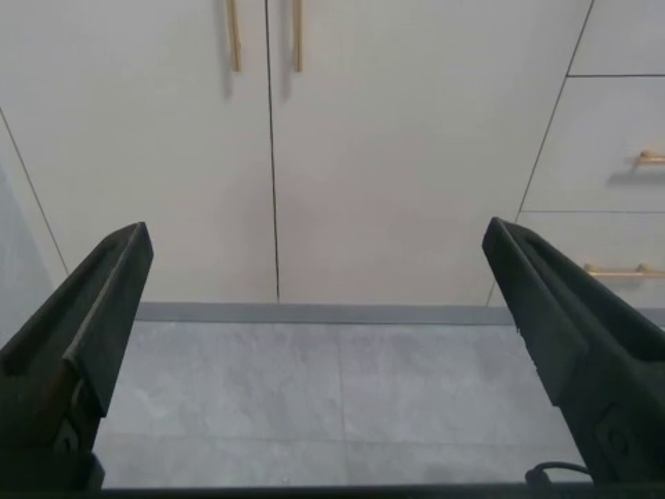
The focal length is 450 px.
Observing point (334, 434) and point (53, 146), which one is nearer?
point (53, 146)

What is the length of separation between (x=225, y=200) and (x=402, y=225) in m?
0.314

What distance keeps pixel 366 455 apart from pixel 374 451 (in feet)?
0.058

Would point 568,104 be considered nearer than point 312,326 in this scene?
Yes

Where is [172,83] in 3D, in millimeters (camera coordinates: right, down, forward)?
(-231, -238, 627)

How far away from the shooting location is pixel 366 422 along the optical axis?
84.8cm

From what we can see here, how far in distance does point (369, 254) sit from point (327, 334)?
0.252m

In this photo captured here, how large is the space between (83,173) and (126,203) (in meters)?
0.082

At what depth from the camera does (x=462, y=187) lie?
77.3 cm

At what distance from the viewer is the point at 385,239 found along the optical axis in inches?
32.83

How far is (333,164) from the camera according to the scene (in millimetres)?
729

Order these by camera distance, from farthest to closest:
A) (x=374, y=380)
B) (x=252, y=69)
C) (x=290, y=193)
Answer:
1. (x=374, y=380)
2. (x=290, y=193)
3. (x=252, y=69)

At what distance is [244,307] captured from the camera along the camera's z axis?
98.0 cm

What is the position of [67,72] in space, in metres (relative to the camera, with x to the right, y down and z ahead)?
(-0.378, -0.252, 0.602)

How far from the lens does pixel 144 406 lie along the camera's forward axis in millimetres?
834

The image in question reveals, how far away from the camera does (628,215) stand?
2.790 ft

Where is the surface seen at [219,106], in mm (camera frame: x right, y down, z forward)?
(-168, -212, 653)

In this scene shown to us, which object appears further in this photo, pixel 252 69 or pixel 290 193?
pixel 290 193

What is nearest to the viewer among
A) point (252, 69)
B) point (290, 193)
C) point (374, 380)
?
point (252, 69)

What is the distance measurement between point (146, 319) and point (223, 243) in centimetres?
33.5

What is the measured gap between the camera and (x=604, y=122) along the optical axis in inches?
28.53

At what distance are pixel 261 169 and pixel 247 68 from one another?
162 mm

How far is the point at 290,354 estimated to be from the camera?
37.93 inches
